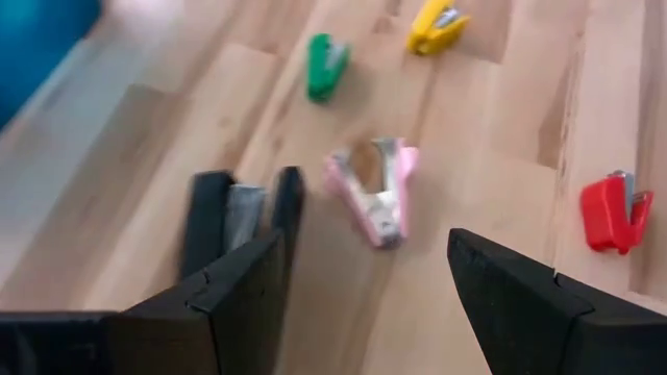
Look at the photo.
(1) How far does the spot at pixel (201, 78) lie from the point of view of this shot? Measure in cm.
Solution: 21.5 cm
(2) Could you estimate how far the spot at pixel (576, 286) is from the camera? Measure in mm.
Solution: 67 mm
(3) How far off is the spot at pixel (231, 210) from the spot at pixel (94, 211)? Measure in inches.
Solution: 3.5 in
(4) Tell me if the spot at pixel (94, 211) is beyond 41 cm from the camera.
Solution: no
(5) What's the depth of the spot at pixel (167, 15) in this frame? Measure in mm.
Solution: 231 mm
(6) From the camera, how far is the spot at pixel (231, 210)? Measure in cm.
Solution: 16.2 cm
